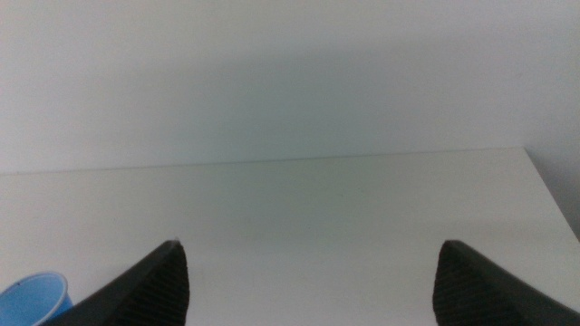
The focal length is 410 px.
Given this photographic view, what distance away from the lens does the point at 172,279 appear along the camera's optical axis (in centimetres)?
10.5

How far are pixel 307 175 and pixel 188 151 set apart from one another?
203 millimetres

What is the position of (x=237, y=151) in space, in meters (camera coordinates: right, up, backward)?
(-0.075, 0.022, -0.662)

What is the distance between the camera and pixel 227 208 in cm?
58.5

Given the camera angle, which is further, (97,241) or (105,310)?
(97,241)

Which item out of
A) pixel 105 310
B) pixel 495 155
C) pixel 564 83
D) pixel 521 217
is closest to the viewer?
pixel 105 310

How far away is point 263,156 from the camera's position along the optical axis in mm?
660

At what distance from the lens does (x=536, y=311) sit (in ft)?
0.26

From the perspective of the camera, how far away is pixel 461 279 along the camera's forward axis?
0.10 meters

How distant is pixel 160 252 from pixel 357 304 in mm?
349

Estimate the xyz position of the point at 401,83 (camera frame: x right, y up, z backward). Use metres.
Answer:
(0.161, 0.112, -0.565)

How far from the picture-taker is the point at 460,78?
553mm

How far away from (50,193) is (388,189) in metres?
0.55

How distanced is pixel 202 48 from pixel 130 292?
52.4cm

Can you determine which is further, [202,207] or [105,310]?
[202,207]

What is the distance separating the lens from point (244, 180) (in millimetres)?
638

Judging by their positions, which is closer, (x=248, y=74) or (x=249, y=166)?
(x=248, y=74)

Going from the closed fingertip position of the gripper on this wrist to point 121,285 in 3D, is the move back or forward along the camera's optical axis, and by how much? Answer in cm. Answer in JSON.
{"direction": "back", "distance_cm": 2.9}

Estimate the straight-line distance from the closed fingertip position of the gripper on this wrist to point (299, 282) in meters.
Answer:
0.35

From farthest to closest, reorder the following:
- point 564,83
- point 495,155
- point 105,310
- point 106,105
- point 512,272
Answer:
point 106,105 > point 495,155 > point 564,83 > point 512,272 > point 105,310

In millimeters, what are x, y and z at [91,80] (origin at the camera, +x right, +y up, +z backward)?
(-289, 128, -619)

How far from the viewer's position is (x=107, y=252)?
542mm

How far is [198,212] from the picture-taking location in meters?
0.59

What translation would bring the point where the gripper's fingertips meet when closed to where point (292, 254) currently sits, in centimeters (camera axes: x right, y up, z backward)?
(0.3, -7.4, -37.0)

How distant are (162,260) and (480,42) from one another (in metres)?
0.54

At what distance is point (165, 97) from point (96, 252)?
0.24m

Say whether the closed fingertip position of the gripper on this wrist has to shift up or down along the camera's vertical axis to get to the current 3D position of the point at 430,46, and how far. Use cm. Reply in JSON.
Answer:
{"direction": "up", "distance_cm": 18.6}
